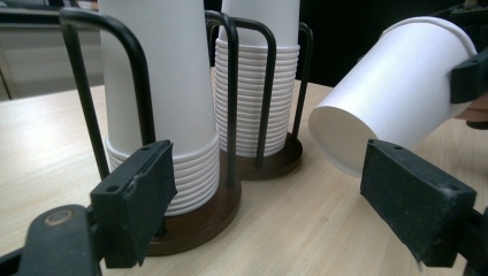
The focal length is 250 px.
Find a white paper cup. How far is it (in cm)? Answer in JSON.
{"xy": [387, 105], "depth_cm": 13.4}
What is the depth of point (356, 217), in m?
0.189
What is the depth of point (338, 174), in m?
0.243
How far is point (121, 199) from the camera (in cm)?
6.1
